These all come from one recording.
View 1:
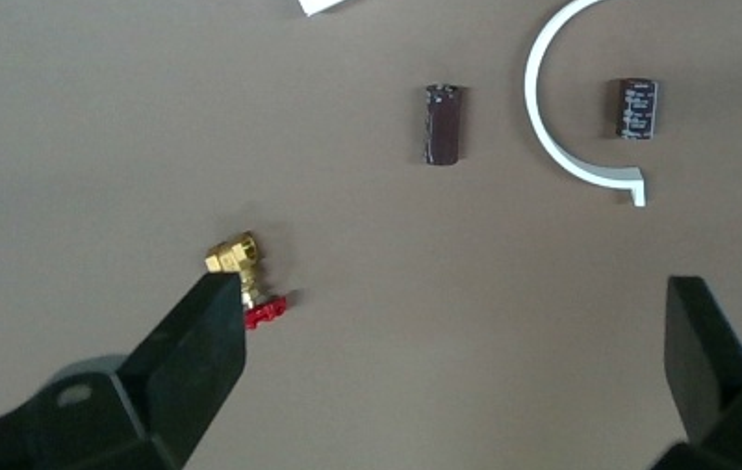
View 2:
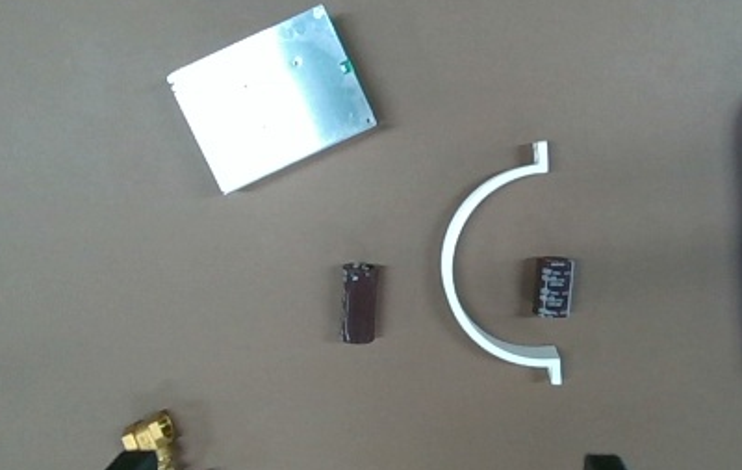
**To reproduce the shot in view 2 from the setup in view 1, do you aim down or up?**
Up

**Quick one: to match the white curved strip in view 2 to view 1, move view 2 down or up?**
Up

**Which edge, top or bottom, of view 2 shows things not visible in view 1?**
Top

